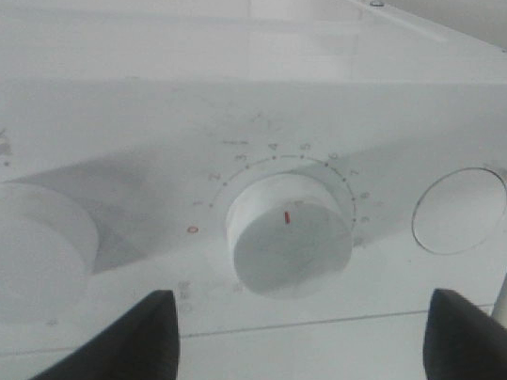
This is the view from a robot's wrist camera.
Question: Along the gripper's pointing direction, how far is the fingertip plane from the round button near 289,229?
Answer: 2.0 cm

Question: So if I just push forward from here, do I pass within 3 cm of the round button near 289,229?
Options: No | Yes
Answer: Yes

